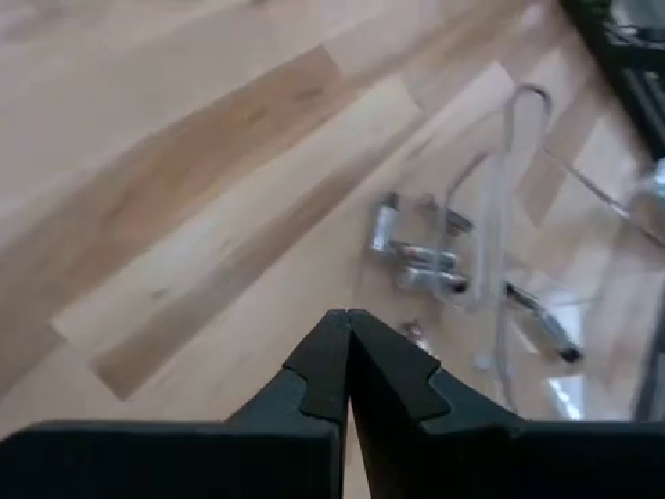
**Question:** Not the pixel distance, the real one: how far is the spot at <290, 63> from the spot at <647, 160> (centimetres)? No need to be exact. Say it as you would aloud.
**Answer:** Fifty-two centimetres.

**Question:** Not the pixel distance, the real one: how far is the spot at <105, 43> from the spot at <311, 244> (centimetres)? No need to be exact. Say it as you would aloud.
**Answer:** Fifteen centimetres.

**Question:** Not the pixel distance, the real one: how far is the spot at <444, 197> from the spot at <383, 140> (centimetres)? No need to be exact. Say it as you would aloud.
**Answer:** Six centimetres.

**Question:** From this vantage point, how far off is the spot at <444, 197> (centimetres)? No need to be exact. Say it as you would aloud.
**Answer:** Thirty-three centimetres.

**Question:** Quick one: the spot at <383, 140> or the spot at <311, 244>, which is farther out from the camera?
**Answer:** The spot at <383, 140>.

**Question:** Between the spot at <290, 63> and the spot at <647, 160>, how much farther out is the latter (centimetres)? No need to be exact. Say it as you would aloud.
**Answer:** Thirty centimetres.

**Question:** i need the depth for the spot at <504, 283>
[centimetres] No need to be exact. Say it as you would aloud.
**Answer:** Thirty-five centimetres.

